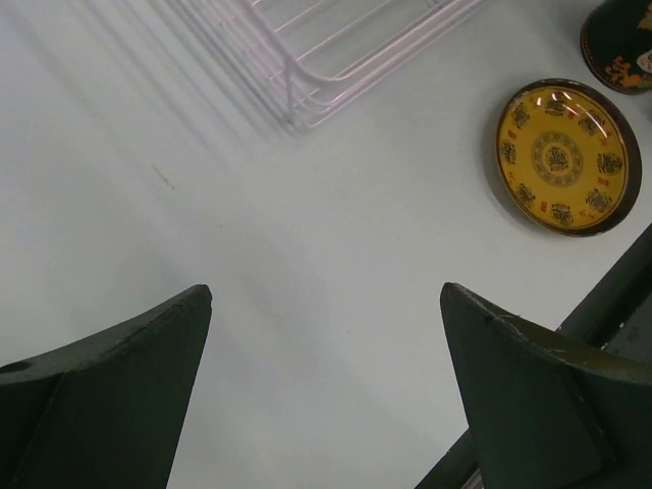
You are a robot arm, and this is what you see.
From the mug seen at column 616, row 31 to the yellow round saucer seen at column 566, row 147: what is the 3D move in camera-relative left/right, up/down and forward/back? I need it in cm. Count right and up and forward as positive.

(-3.9, -10.5, 1.1)

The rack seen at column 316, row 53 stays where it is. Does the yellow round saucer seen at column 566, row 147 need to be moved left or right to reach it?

left

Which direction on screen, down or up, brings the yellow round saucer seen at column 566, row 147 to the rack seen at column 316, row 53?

up

